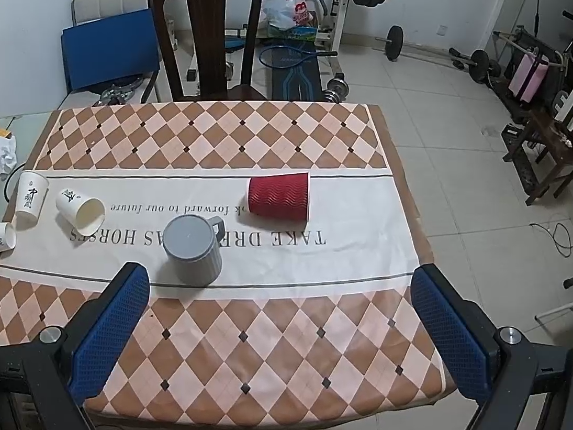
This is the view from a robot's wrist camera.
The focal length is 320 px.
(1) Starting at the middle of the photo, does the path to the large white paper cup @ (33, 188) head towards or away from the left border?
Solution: towards
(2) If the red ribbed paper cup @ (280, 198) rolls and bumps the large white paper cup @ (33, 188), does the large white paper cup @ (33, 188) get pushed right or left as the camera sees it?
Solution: left
